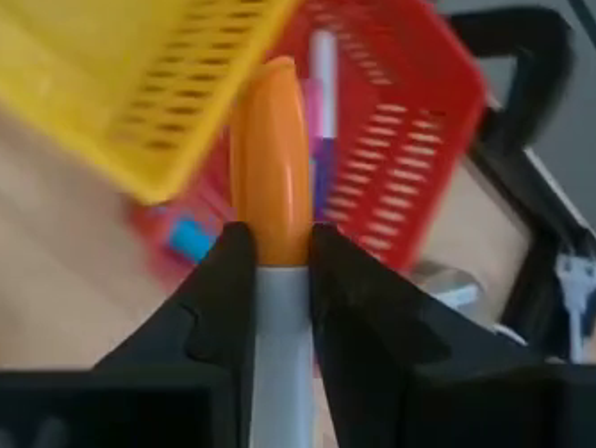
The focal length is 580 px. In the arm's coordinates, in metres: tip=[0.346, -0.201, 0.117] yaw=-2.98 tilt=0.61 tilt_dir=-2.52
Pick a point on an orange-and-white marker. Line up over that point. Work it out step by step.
Orange-and-white marker: pixel (272, 204)
Where the gripper would land: (129, 185)
Offset right in the image ≈ -0.007 m, ignoring height (the point only appears right of the landing spot because of the viewpoint)
Offset up in the image ≈ 0.009 m, ignoring height (the point only appears below the landing spot because of the viewpoint)
Image right, in the arm's axes = (cos(yaw), sin(yaw)) = (cos(-2.98), sin(-2.98)) = (-0.987, -0.161)
Image up, in the arm's axes = (-sin(yaw), cos(yaw)) = (0.161, -0.987)
Move = offset right × image right + offset up × image up = -0.007 × (-0.987, -0.161) + 0.009 × (0.161, -0.987) = (0.008, -0.008) m
Target = tip + move = (0.346, -0.201) + (0.008, -0.008) = (0.354, -0.209) m
Distance to move = √(0.008² + (-0.008)²) = 0.011 m
Lined up before moving (within 0.02 m)? 0.011 < 0.02, so yes
